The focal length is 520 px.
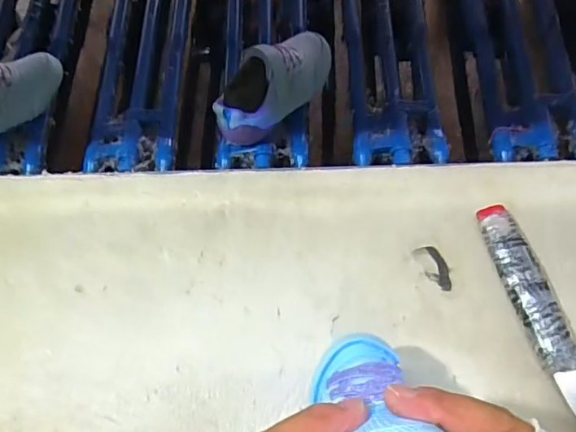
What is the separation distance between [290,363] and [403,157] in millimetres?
244

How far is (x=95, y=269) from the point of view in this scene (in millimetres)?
415

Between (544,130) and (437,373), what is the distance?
0.950ft

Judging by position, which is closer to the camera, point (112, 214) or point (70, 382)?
point (70, 382)

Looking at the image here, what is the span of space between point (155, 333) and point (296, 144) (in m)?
0.238

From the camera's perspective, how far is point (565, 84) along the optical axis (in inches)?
21.33

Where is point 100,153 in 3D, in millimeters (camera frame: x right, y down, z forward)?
(-194, -65, 535)

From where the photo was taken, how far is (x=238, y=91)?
0.484m

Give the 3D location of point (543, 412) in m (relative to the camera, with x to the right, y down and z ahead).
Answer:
(0.172, 0.133, 0.350)

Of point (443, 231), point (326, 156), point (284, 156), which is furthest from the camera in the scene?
point (326, 156)

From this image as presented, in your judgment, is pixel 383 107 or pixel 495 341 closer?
pixel 495 341

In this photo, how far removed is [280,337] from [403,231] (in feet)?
0.420

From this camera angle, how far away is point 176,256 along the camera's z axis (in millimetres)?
413

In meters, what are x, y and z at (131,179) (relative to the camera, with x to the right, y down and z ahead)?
(-0.134, -0.031, 0.443)

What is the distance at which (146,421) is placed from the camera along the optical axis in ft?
1.195

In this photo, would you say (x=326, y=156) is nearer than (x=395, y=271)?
No

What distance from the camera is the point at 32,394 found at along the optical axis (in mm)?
378

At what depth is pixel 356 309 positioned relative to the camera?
1.273 ft

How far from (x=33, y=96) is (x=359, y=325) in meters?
0.405

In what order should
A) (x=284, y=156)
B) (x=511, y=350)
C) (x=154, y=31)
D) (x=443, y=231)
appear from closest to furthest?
1. (x=511, y=350)
2. (x=443, y=231)
3. (x=284, y=156)
4. (x=154, y=31)

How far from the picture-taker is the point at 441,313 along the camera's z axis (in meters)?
0.382

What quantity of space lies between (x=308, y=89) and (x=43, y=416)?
371mm

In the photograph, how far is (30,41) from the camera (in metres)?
0.593
